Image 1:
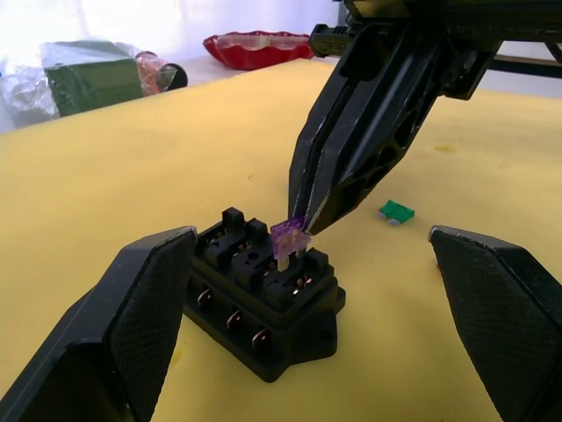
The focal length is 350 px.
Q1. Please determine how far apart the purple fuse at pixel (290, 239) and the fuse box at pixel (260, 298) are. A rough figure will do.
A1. 1in

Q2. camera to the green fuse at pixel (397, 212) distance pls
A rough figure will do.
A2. 8in

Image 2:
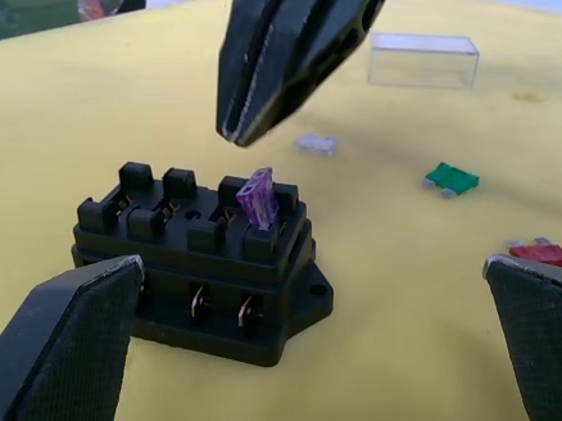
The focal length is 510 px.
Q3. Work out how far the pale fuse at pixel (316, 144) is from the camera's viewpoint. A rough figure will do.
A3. 10in

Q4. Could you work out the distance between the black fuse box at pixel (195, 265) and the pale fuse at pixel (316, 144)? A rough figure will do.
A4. 5in

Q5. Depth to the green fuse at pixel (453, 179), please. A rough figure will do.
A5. 8in

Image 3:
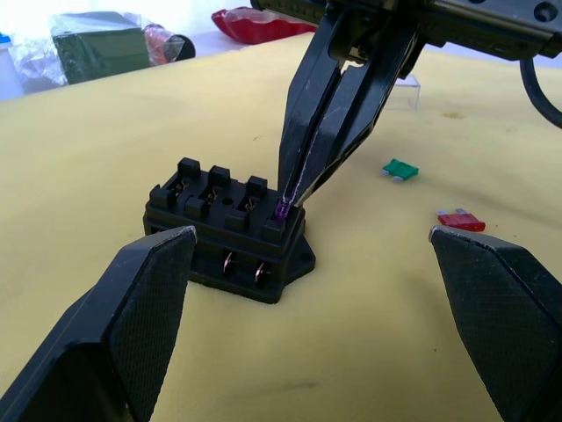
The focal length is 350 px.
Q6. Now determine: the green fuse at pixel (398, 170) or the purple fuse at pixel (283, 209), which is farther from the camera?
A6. the green fuse

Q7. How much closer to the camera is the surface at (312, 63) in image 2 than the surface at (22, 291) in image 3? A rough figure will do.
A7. 1in

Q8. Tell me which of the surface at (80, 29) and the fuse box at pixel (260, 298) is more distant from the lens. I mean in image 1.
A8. the surface at (80, 29)

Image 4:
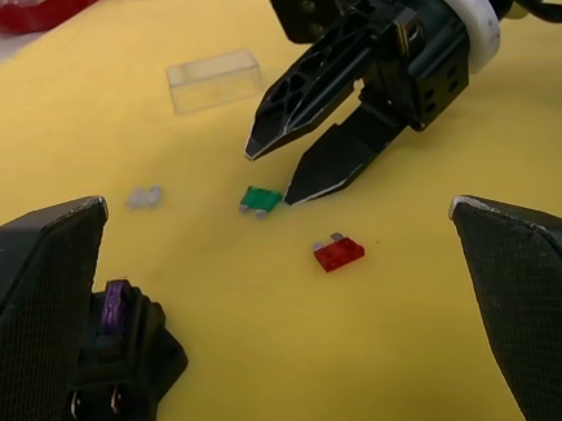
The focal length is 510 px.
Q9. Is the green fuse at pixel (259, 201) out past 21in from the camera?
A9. no

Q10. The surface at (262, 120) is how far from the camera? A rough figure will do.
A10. 9in

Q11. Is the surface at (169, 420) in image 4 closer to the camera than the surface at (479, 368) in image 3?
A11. no

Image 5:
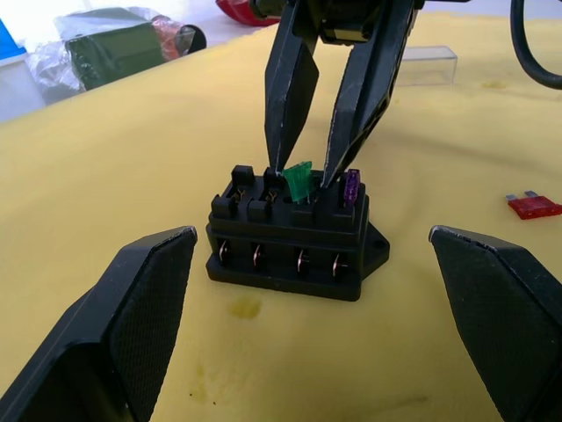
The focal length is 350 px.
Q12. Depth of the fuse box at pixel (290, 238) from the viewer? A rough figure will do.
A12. 5in

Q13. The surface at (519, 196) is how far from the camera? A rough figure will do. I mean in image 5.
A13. 7in

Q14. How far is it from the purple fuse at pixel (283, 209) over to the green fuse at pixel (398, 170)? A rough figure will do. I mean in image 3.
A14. 4in

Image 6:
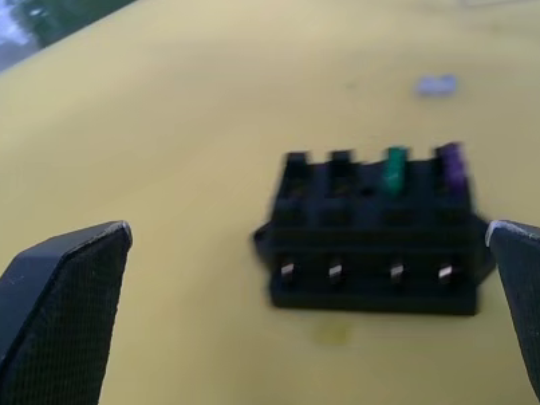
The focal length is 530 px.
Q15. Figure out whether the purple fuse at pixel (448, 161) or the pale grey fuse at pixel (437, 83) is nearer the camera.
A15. the purple fuse

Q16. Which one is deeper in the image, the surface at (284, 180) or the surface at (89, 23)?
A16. the surface at (89, 23)

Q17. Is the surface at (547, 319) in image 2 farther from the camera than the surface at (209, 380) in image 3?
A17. no

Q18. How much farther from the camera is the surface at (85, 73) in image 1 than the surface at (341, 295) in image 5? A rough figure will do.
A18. 12in

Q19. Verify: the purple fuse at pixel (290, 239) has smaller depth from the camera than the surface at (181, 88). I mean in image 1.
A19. yes

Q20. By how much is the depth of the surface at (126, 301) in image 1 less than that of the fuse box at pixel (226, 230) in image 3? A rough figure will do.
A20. 3in

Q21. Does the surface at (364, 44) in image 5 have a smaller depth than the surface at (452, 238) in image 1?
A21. no

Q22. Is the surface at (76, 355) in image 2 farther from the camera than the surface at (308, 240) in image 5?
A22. no

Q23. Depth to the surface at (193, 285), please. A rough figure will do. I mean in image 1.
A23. 6in

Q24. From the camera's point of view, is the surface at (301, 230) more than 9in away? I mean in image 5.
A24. no

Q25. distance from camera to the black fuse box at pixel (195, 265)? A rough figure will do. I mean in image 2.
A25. 5in

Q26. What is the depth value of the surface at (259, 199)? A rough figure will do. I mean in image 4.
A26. 10in

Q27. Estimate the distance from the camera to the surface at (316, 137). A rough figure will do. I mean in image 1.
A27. 5in

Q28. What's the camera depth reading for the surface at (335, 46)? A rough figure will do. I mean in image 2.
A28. 5in

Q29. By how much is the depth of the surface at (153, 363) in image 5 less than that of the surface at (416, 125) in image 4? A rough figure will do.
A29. 7in

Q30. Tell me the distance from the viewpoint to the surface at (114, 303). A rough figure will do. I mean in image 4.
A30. 7in

